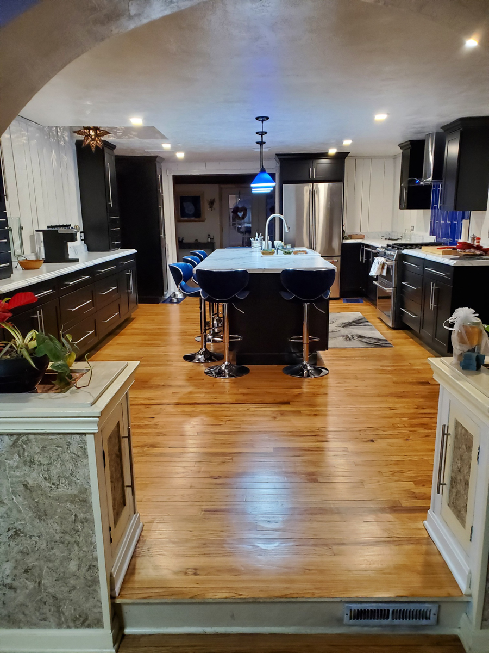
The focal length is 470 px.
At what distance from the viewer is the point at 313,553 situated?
1.95 meters

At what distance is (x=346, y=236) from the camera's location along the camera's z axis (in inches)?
333

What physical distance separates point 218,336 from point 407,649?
4119mm

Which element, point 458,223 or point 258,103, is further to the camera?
point 458,223

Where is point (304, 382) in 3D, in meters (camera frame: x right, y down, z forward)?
(0.52, 0.49, 4.09)

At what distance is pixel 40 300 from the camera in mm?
3844

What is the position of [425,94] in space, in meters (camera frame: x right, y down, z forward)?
(1.59, -2.03, 4.14)

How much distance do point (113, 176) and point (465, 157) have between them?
463 cm

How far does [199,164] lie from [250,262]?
495cm

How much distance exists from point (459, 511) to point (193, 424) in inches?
73.6

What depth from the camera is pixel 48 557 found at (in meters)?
1.60

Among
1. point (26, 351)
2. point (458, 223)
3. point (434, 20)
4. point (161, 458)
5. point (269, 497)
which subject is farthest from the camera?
point (458, 223)

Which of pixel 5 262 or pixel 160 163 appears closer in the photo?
pixel 5 262

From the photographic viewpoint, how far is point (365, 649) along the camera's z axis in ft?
5.36

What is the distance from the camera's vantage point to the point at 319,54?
3098 millimetres

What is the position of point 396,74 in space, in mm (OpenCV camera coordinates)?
(1146, -1893, 3549)

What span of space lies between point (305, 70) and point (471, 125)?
2.61m

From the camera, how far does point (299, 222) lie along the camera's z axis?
26.3 feet

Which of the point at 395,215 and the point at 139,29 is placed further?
the point at 395,215

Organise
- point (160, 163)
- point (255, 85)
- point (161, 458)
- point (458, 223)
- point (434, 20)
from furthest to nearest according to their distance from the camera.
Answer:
point (160, 163) > point (458, 223) > point (255, 85) > point (161, 458) > point (434, 20)

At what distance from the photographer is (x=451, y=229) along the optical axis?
6.19m

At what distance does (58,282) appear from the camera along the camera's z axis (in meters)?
4.21

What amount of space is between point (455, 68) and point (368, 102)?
1.07m
